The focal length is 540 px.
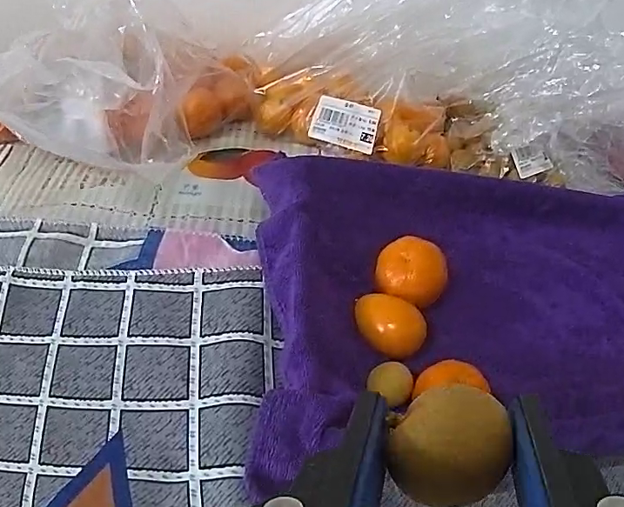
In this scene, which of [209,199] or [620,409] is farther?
[209,199]

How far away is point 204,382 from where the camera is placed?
26.8cm

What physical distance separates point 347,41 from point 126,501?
13.87 inches

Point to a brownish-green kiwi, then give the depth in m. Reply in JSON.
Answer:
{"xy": [448, 443], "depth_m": 0.099}

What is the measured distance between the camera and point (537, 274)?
1.158 feet

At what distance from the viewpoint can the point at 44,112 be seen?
1.112 feet

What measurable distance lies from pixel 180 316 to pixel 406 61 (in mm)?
266

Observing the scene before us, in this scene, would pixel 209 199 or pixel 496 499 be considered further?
pixel 209 199

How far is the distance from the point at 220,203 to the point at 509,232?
0.213m

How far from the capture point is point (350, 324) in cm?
29.1

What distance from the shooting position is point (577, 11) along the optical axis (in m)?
0.399

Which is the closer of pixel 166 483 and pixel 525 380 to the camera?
pixel 166 483

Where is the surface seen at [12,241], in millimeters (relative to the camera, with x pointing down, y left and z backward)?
(-10, 200, -313)

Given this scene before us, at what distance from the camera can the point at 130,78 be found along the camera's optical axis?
0.285 m

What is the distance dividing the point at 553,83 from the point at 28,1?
0.496 metres

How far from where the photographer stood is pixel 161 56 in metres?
0.281

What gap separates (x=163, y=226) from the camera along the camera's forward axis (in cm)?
34.9

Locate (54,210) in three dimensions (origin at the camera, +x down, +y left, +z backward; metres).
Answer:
(-0.031, 0.183, -0.345)
